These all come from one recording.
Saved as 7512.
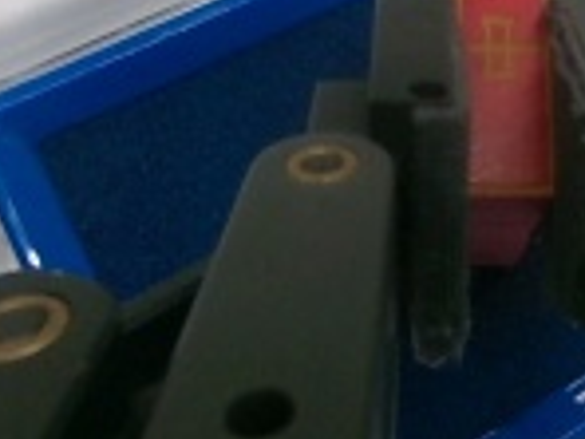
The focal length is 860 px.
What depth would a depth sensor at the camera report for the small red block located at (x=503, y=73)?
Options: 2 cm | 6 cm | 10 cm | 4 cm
10 cm

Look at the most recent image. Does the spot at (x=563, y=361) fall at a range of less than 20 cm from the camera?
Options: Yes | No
Yes

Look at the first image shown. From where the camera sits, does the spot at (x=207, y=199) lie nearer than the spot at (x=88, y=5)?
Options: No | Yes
Yes

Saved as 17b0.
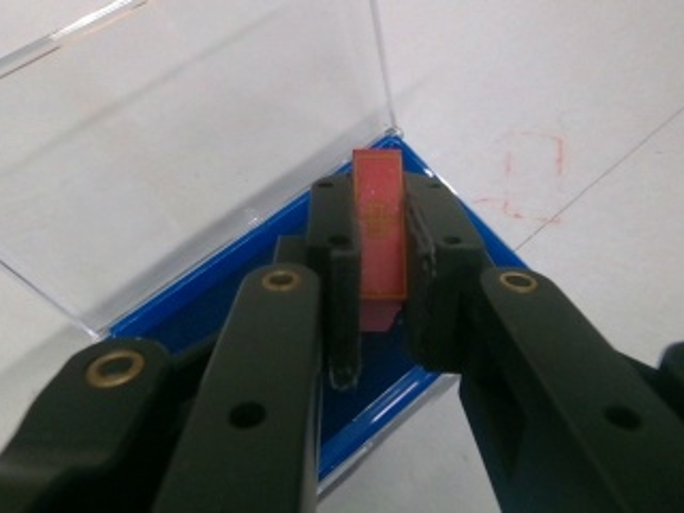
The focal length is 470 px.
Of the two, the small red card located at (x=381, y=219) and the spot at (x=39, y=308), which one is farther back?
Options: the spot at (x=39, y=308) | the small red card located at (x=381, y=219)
the spot at (x=39, y=308)

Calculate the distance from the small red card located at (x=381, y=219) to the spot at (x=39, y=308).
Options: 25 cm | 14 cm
14 cm

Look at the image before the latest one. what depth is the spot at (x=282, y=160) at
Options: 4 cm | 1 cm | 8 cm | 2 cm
8 cm

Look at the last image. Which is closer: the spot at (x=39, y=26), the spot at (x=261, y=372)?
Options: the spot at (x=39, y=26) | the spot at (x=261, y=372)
the spot at (x=261, y=372)

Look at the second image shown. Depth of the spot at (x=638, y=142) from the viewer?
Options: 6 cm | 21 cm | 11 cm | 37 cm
21 cm

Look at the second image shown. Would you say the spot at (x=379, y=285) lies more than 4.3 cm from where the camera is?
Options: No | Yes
Yes

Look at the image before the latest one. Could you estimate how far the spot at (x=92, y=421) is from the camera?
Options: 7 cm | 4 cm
7 cm

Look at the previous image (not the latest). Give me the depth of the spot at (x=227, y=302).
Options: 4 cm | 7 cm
7 cm

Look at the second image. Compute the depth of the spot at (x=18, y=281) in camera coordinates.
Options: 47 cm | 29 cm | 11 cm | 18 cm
18 cm

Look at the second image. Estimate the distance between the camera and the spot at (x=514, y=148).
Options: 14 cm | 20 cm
20 cm

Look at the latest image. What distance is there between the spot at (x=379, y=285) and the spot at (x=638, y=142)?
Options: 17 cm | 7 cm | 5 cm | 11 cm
17 cm

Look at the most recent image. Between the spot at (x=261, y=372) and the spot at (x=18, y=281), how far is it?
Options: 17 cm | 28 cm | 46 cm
17 cm

